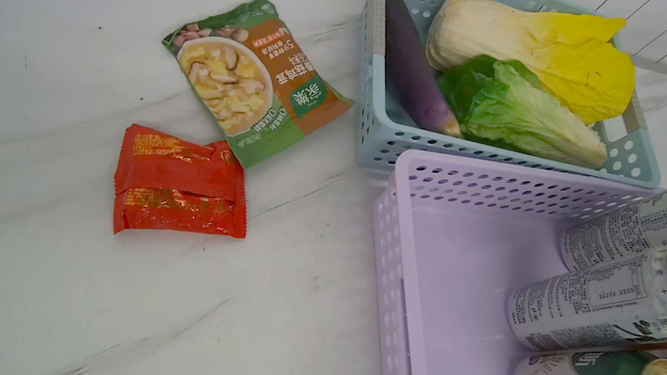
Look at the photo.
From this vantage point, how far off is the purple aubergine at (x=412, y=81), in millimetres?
It's about 360 millimetres away.
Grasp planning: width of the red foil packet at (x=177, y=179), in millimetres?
Roughly 67 millimetres.
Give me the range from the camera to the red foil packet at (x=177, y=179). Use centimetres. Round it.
30 centimetres or so.
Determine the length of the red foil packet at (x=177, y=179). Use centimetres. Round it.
Approximately 10 centimetres.
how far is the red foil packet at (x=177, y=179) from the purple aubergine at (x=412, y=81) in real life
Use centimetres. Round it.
22 centimetres
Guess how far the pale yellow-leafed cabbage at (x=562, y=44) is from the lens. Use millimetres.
Depth: 388 millimetres.
